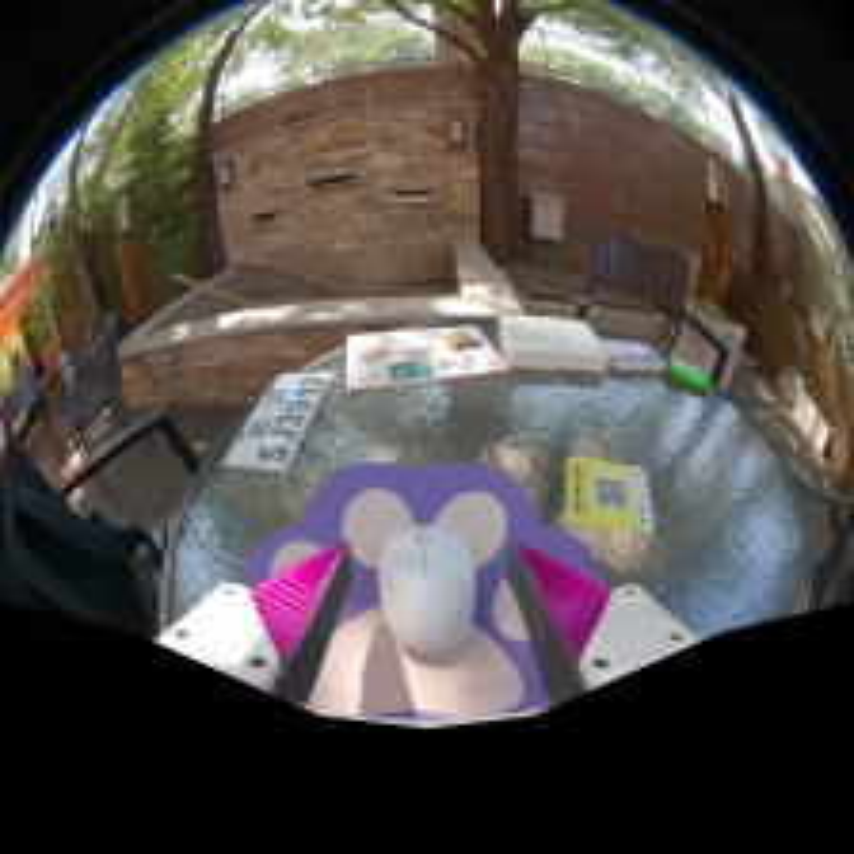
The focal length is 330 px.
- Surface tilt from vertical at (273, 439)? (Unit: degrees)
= 89
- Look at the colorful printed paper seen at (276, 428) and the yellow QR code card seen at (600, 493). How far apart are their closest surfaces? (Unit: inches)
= 10.3
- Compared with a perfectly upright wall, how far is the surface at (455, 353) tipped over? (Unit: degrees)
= 89
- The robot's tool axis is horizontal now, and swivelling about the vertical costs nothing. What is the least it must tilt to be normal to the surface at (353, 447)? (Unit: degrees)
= 90
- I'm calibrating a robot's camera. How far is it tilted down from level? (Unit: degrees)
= 41
